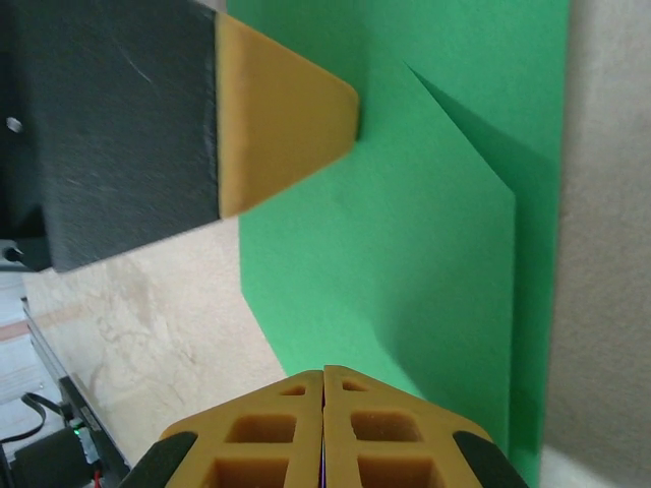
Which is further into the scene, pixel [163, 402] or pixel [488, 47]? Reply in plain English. It's pixel [163, 402].
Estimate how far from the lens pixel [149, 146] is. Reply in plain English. Its depth is about 7.0 cm.
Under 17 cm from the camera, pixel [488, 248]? yes
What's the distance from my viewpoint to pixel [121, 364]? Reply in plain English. Maybe 30.3 cm.
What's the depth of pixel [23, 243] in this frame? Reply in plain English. That's 8.0 cm.
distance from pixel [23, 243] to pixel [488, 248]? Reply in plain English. approx 9.2 cm
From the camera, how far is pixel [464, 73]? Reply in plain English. Approximately 7.9 cm.
